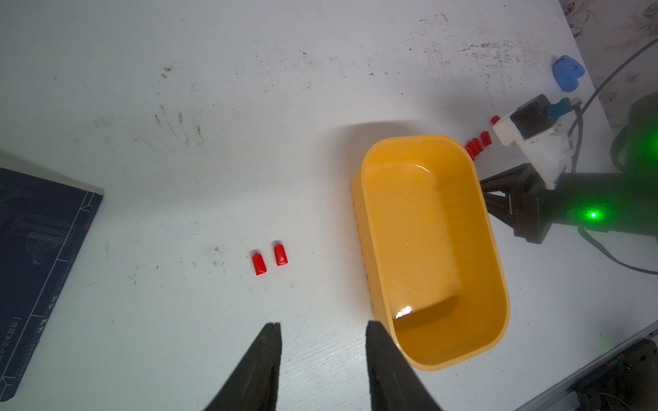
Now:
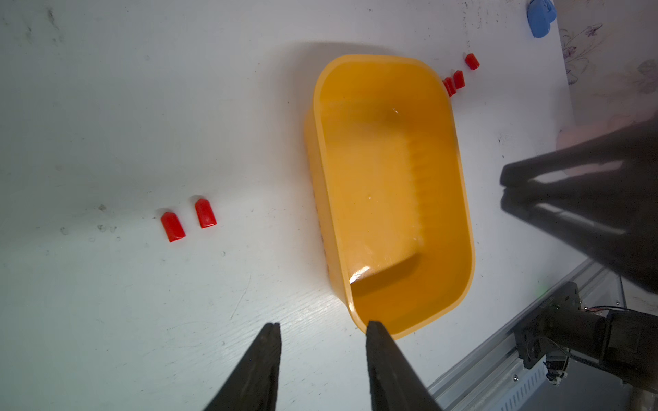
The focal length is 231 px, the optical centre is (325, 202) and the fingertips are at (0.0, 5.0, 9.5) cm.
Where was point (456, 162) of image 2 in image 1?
[483, 212]
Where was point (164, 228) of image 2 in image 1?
[253, 265]
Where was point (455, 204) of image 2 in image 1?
[486, 250]
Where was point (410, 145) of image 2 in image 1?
[441, 198]
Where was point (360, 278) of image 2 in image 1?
[403, 315]
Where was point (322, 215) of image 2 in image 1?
[367, 257]
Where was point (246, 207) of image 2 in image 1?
[308, 250]
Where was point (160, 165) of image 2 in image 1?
[253, 219]
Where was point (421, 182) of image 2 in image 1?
[453, 230]
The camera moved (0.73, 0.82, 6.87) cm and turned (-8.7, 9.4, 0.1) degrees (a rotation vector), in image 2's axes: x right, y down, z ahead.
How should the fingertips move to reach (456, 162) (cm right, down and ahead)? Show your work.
Same point in image 1: (483, 212)
Lens distortion: small
Without the rotation = (483, 212) rotated by (8.7, -9.4, -0.1) degrees = (433, 177)
Parallax in x = 433 - 456 = -23 px
Pixels from centre = 433 - 325 = 108 px
Depth = (focal length * move right - pixels from centre * move ahead) / parallax = (231 * 0.73 - 108 * 6.87) / (-23) = (168.63 - 741.96) / (-23) = -573.33 / (-23) = 24.9 cm
Right of the camera ≈ 14.2 cm
Down from the camera ≈ -4.0 cm
From the fingertips = (right, down, depth) - fingertips = (14.2, -4.0, 24.9) - (0.0, 5.0, 9.5) = (14.2, -9.0, 15.4) cm
If I closed now, would that point be between the fingertips? no
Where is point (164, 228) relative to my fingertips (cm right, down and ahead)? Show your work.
Same point in image 1: (253, 265)
Lens distortion: small
Without the rotation = (253, 265) rotated by (8.7, -9.4, -0.1) degrees = (212, 232)
Parallax in x = 212 - 164 = 48 px
Pixels from centre = 212 - 325 = -113 px
Depth = (focal length * move right - pixels from centre * move ahead) / parallax = (231 * 0.73 - (-113) * 6.87) / 48 = (168.63 - (-776.31)) / 48 = 944.94 / 48 = 19.7 cm
Right of the camera = (x - centre x) * depth / focal length = (164 - 325) * 19.7 / 231 = -13.7 cm
Down from the camera = (y - centre y) * depth / focal length = (228 - 202) * 19.7 / 231 = 2.2 cm
From the fingertips = (right, down, depth) - fingertips = (-13.7, 2.2, 19.7) - (0.0, 5.0, 9.5) = (-13.7, -2.8, 10.2) cm
If I closed now, would that point be between the fingertips? no
